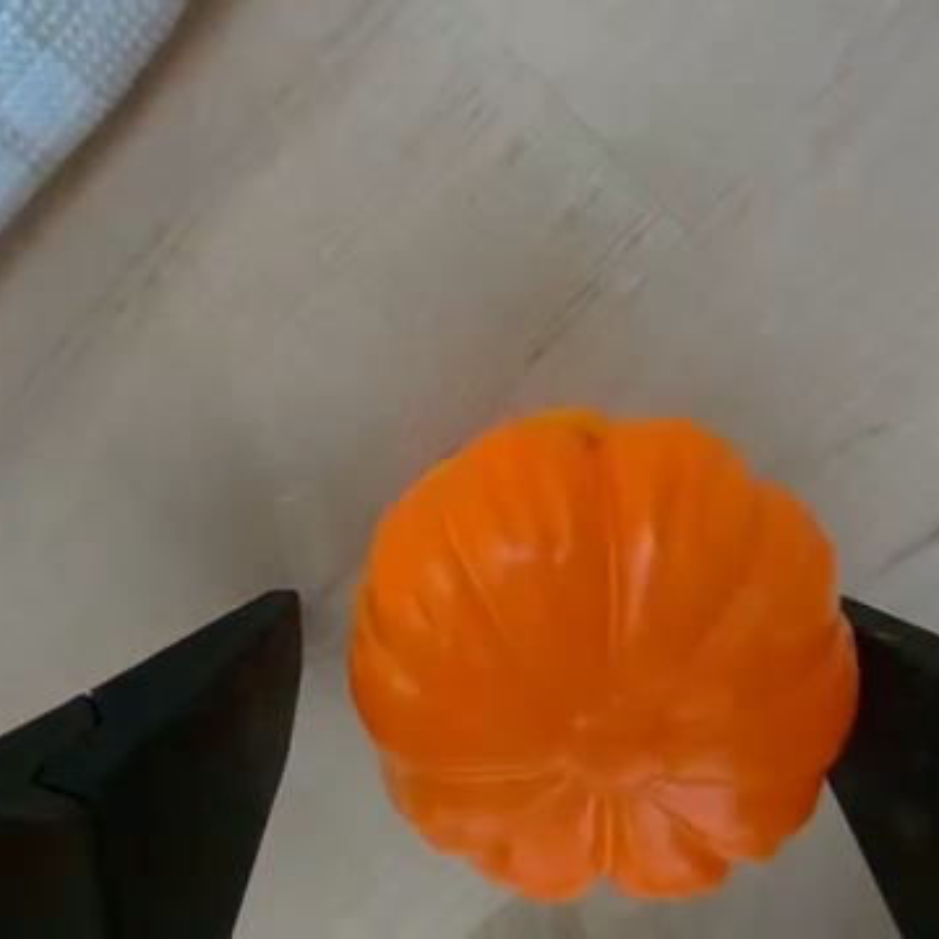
side-to-side offset of the ribbed orange at (598, 650) from fingertips
In millimetres, please. Just the number. Positive means right.
Answer:
+3
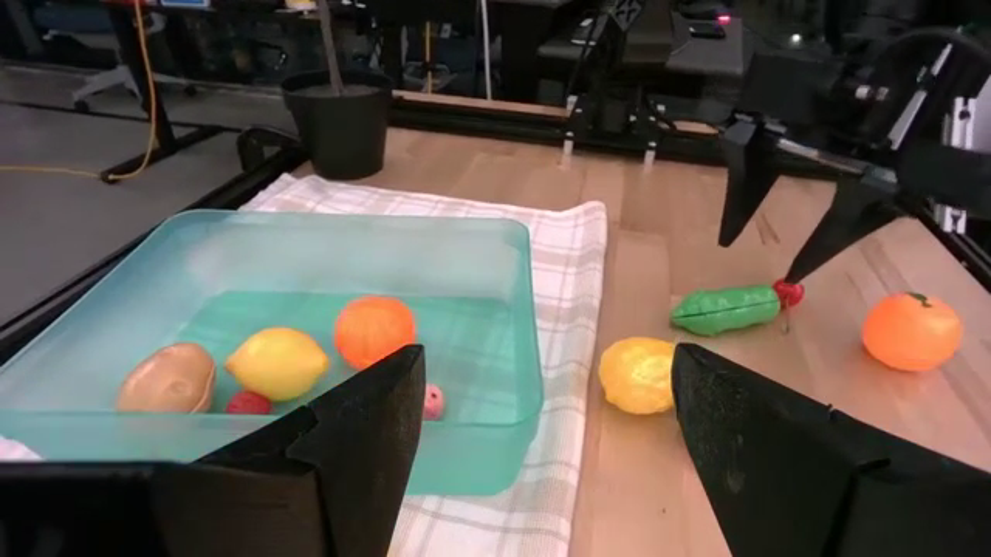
side-to-side offset of the lemon from fingertips
In millimetres, please. Just the number. Positive means right.
Answer:
-136
